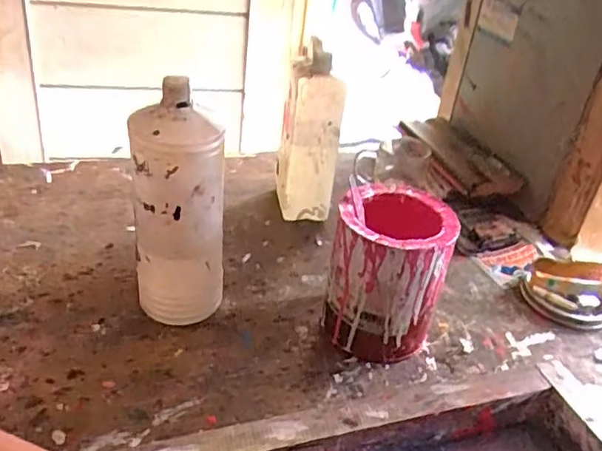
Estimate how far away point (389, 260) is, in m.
0.530
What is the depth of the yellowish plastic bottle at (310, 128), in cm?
75.0
